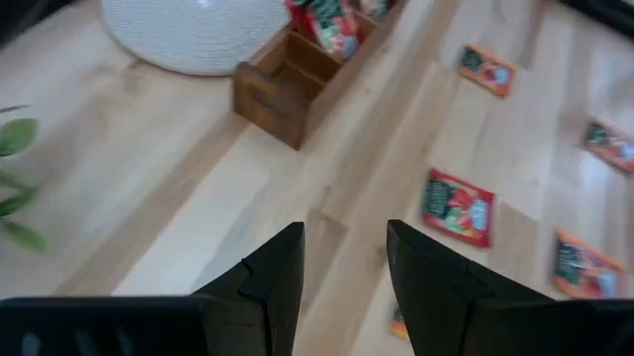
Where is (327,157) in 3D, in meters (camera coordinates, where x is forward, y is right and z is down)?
(0.316, 0.008, -0.023)

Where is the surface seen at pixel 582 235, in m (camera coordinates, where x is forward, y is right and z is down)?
(0.343, 0.285, 0.059)

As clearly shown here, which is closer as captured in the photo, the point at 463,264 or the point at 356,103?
the point at 463,264

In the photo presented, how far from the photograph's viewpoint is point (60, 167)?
0.257 metres

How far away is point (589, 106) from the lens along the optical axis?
1.445ft

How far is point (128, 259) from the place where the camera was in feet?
0.789

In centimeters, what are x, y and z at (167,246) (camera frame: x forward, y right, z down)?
(25.0, -11.8, 5.2)

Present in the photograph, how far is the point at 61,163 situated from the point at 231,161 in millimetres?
134

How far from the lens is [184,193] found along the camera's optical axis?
0.271 m

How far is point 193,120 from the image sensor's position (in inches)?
11.86

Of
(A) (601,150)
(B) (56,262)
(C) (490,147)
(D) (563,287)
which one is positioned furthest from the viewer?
(A) (601,150)

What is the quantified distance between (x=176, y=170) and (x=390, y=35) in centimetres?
31.1

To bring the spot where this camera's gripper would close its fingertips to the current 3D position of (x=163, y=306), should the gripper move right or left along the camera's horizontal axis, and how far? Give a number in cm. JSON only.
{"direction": "left", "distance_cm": 2.7}

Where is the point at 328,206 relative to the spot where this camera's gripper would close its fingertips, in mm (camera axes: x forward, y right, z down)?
(185, -1, 4)

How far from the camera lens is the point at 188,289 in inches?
9.49

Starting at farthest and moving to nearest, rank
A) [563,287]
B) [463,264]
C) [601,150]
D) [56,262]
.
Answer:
[601,150]
[563,287]
[56,262]
[463,264]

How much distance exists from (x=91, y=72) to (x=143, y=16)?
0.082 metres

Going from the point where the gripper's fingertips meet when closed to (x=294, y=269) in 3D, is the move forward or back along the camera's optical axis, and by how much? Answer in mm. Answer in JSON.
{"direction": "back", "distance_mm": 25}

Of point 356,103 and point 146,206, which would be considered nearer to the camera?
point 146,206

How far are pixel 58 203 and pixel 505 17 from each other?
1.993ft

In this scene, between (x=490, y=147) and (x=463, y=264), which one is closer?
(x=463, y=264)

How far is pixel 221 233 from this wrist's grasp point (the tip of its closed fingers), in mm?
180

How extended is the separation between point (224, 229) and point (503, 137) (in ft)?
1.087

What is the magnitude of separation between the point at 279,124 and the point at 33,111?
0.209 m

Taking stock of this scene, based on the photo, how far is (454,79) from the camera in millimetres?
403

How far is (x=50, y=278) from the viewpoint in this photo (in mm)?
224

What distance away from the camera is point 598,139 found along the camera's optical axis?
414mm
